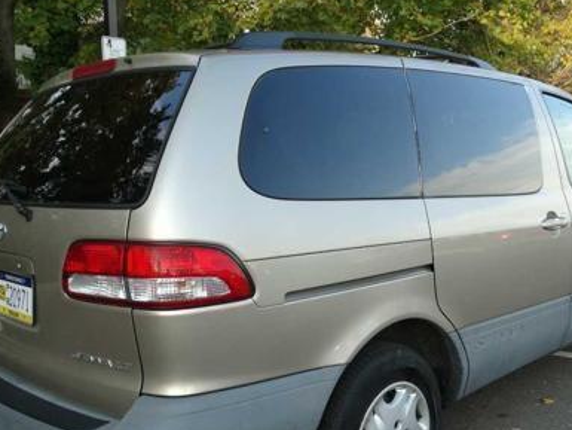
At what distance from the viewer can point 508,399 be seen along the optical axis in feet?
12.5

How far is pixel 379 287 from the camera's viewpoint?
96.5 inches

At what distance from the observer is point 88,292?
212 centimetres

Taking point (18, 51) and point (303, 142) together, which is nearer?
point (303, 142)

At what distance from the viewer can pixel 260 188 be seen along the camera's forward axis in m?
2.19

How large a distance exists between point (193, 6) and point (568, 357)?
5.38 m

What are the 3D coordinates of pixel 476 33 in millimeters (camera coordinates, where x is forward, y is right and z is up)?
(10018, 2794, 2654)

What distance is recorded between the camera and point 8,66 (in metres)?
10.8

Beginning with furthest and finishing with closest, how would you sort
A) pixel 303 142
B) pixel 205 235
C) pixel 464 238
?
pixel 464 238 > pixel 303 142 > pixel 205 235

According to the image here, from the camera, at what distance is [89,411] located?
2.17m

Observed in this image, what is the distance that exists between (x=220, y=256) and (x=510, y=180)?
174 centimetres

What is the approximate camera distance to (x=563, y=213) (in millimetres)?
3441

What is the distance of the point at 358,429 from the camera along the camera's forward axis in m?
2.42

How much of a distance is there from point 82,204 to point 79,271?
0.70 feet

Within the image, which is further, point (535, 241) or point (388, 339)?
point (535, 241)

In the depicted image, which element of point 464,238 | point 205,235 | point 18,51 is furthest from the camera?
point 18,51

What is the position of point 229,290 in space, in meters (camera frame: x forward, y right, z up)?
(2.05, -0.17, -0.23)

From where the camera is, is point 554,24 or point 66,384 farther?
point 554,24

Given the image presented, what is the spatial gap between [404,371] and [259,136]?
109 cm

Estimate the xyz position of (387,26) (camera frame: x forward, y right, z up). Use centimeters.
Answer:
(883, 131, 243)

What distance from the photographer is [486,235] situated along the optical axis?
9.66 ft

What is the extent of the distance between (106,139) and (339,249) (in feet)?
2.87

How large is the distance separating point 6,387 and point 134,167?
1.02m
